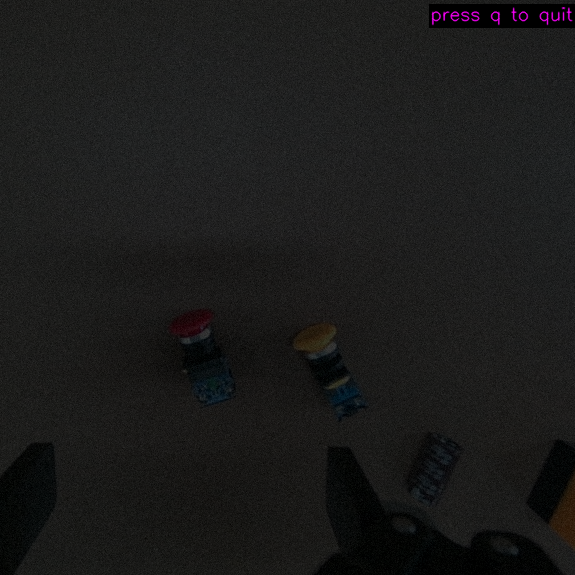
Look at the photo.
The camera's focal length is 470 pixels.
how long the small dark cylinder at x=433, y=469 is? 6.5 centimetres or so.
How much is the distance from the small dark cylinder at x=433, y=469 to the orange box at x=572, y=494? Roughly 12.8 centimetres.
